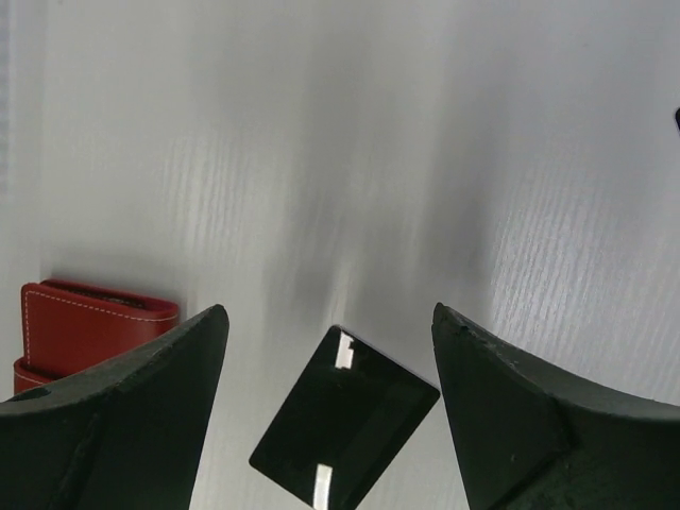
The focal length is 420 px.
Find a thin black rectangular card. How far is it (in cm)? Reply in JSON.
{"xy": [342, 420], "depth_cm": 18.2}
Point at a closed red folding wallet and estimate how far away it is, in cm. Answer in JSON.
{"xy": [90, 319], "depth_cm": 18.2}
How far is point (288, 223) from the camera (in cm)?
17.1
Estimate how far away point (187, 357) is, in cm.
10.7
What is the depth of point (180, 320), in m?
0.19
